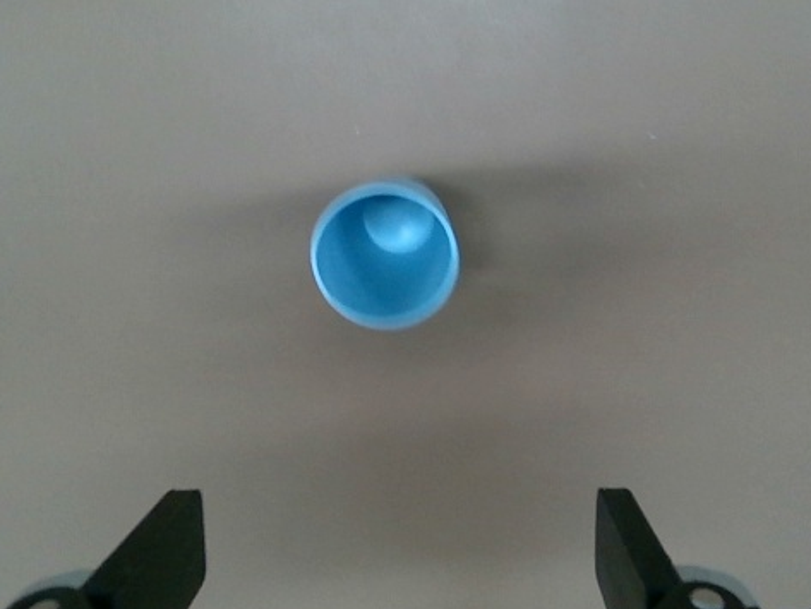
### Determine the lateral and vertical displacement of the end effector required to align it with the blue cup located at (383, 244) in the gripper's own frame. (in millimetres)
32 millimetres to the left and 41 millimetres up

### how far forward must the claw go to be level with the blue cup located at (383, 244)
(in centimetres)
roughly 29.6 centimetres

